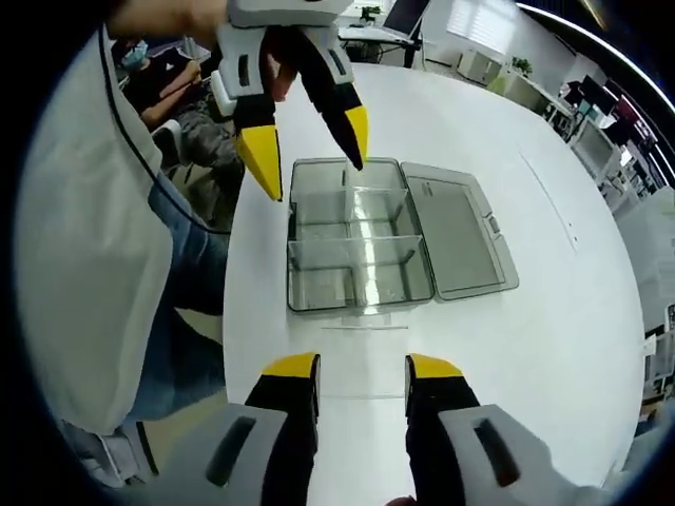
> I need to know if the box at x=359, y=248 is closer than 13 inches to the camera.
Yes
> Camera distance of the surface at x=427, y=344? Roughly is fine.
8 inches
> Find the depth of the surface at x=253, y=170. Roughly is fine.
5 inches
